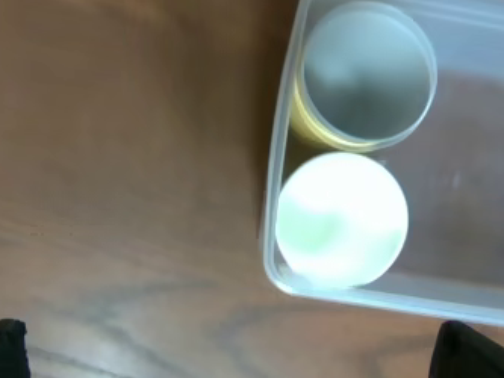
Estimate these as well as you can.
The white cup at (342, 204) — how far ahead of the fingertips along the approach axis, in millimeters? 196 mm
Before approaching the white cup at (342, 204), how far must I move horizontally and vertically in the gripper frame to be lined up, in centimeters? right: 7.5 cm, down: 8.0 cm
